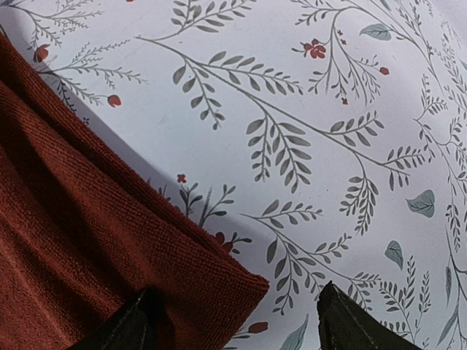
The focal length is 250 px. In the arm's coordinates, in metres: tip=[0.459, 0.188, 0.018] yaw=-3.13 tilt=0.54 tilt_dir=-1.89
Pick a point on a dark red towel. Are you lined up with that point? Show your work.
Dark red towel: at (90, 236)
Going straight down, the gripper lands at: (238, 300)
Gap right in the image ≈ -0.061 m
Gap up in the image ≈ 0.028 m
Image right, in the arm's axes = (cos(yaw), sin(yaw)) = (cos(-3.13), sin(-3.13)) = (-1.000, -0.012)
Image up, in the arm's axes = (-sin(yaw), cos(yaw)) = (0.012, -1.000)
Move = gap right × image right + gap up × image up = -0.061 × (-1.000, -0.012) + 0.028 × (0.012, -1.000) = (0.061, -0.027) m
Target = tip + move = (0.459, 0.188) + (0.061, -0.027) = (0.520, 0.161) m
Length of the move = √(0.061² + (-0.027)²) = 0.067 m
Lined up (within 0.02 m)? 0.067 ≥ 0.02, so no
